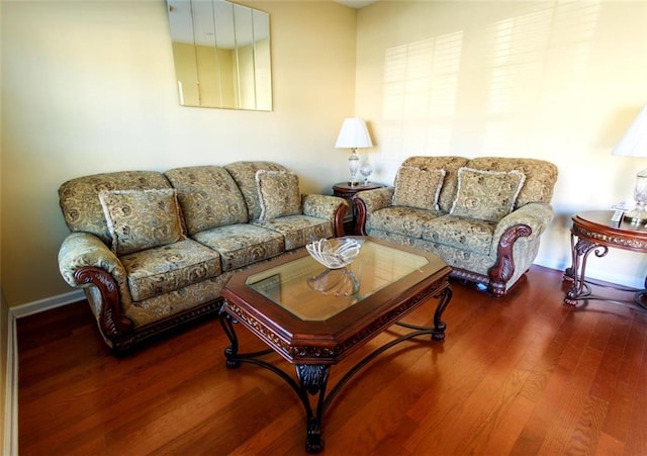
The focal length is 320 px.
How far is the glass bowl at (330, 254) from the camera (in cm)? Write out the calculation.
Edges: (305, 248), (362, 244)
Actual size: about 33.3 cm
Apparent size = sqrt((362 - 305)^2 + (248 - 244)^2) = 57 px
Distance = focal length * actual size / apparent size = 320 * 33.3 / 57 = 186.9 cm
